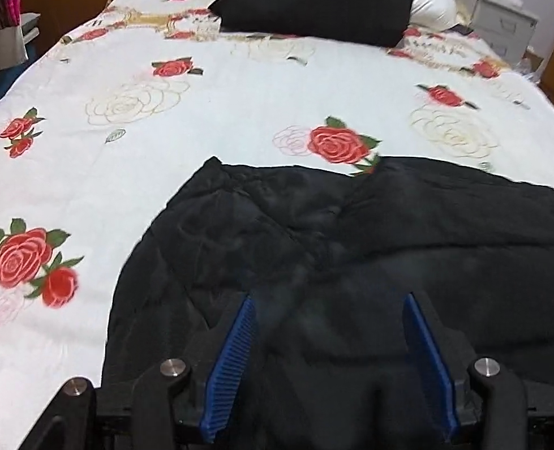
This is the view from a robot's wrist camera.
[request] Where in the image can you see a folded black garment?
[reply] (321, 9)
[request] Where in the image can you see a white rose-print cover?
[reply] (219, 91)
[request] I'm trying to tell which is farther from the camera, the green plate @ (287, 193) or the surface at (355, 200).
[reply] I don't see a green plate.
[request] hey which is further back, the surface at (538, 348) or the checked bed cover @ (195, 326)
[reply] I don't see the checked bed cover anywhere in the frame.
